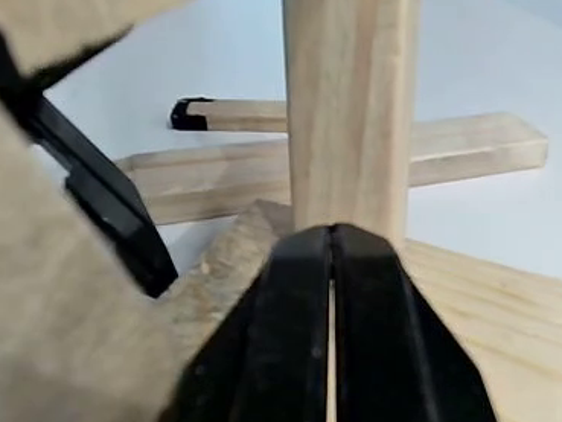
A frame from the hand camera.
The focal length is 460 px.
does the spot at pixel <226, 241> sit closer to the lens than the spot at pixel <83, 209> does No.
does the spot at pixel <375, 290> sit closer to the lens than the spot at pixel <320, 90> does Yes.
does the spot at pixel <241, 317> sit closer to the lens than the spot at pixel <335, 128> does Yes.
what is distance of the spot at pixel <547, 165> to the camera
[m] 0.256 metres.
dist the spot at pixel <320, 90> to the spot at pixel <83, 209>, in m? 0.081 metres.
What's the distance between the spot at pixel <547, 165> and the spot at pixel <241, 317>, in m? 0.247 metres.
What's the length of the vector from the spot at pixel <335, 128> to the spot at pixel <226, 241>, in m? 0.077 metres.
